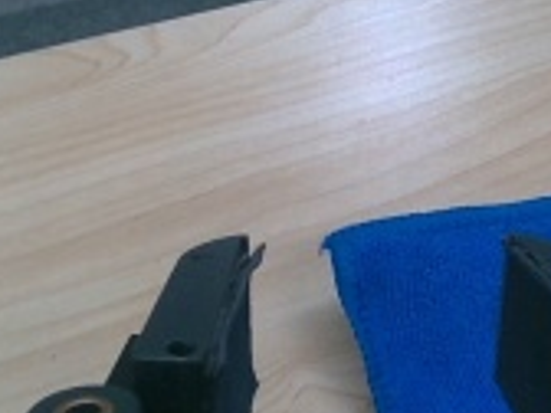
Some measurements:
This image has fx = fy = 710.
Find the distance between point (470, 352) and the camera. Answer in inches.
Roughly 7.8 inches
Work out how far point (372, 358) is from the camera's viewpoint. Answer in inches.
Roughly 7.7 inches
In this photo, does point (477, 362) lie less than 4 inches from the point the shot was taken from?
No
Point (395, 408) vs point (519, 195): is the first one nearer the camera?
Yes
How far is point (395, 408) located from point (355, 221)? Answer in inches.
Roughly 2.7 inches
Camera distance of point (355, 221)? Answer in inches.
Roughly 9.3 inches
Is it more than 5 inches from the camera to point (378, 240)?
Yes
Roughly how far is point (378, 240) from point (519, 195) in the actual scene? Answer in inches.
Roughly 2.5 inches
